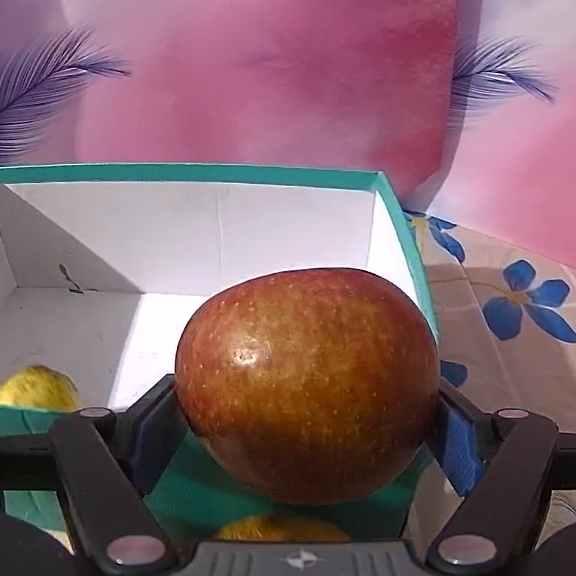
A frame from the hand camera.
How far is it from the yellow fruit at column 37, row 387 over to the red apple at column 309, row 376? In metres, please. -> 0.215m
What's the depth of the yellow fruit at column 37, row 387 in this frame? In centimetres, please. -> 26.2cm
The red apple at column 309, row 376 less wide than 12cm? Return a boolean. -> true
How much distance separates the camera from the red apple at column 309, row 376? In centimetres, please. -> 10.4cm
